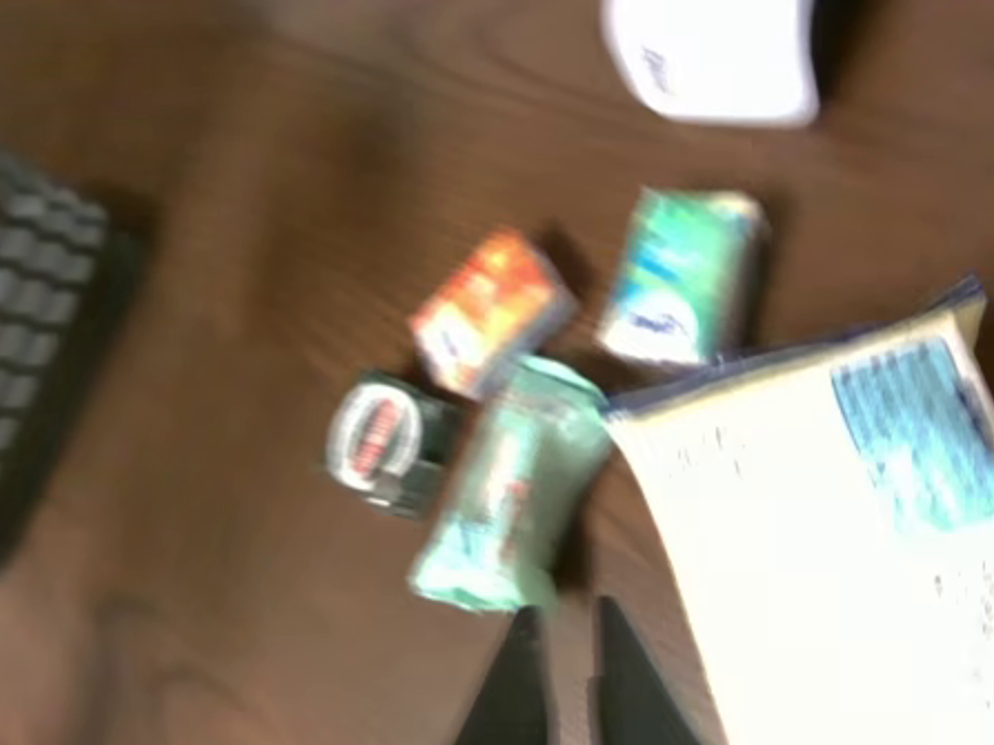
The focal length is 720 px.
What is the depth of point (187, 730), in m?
0.427
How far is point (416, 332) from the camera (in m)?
0.417
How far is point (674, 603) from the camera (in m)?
0.295
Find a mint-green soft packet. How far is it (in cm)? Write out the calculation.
Location: (543, 441)
Edges: (471, 611), (580, 377)
Size in the image = √((580 - 471)² + (611 - 377)²) = 258 px
Physical size ≈ 11.1 cm
Depth = focal length · physical size / size in the image = 720 · 11.1 / 258 = 31.0 cm
